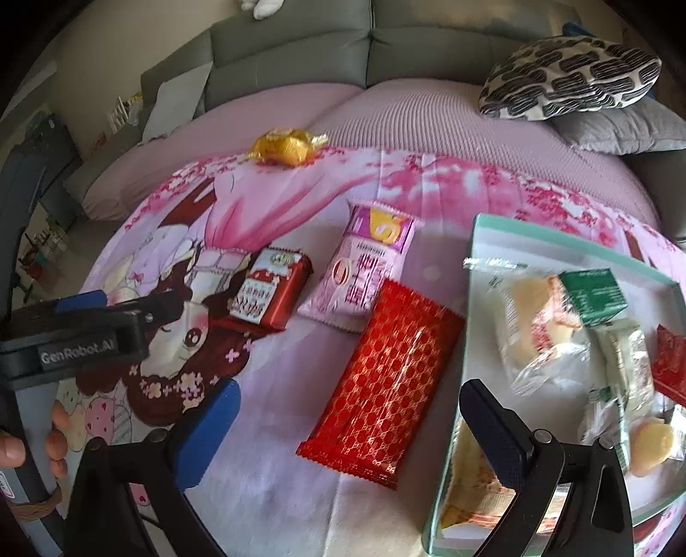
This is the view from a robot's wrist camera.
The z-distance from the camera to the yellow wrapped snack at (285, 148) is 0.288 m.
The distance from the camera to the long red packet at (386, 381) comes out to 0.143 m.
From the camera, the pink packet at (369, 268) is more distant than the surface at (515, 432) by 0.106 m.
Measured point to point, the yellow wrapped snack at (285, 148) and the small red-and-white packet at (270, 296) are 0.221 m apart.
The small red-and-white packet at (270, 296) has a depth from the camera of 0.181 m.
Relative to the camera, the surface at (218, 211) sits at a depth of 0.276 m.
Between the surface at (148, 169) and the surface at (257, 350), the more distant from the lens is the surface at (148, 169).
